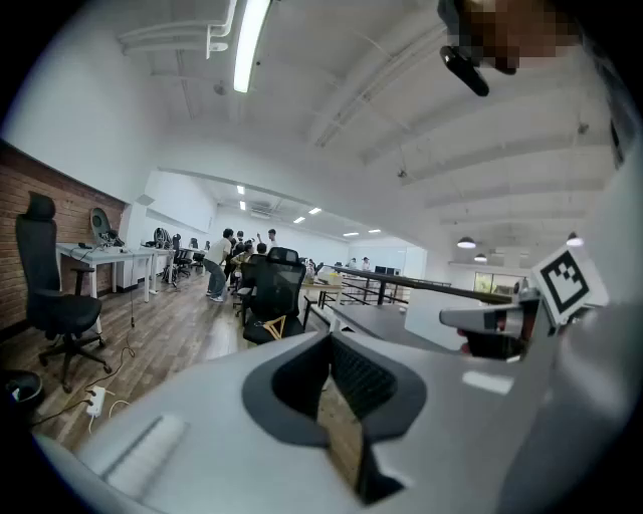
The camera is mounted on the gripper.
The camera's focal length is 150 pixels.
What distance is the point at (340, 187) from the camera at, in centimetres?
~309.5 cm.
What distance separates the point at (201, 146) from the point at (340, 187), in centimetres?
~277.8 cm.
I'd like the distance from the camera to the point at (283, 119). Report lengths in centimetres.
~216.4 cm.
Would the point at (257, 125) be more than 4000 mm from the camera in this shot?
No.
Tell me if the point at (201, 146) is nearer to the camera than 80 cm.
No.
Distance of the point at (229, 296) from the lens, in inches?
~112.4 in.
